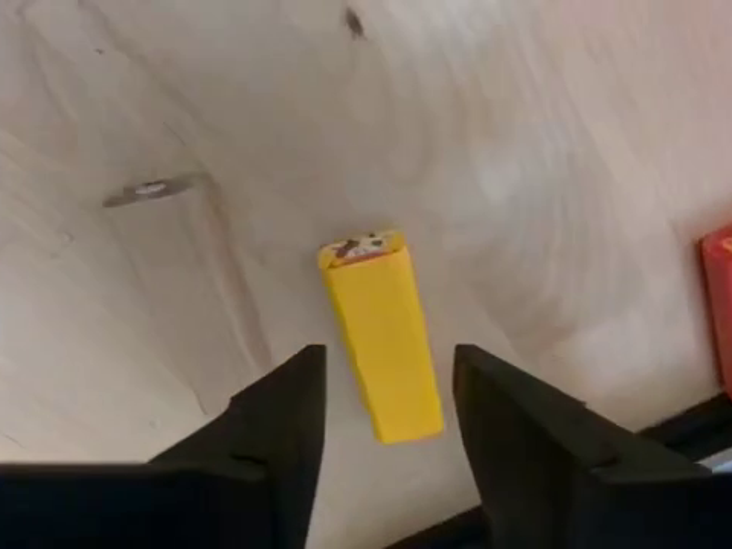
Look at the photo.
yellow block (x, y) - <383, 336>
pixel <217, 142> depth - 12.5 cm.
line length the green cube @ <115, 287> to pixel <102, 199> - Not visible.
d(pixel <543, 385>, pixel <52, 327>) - 14.2 cm.
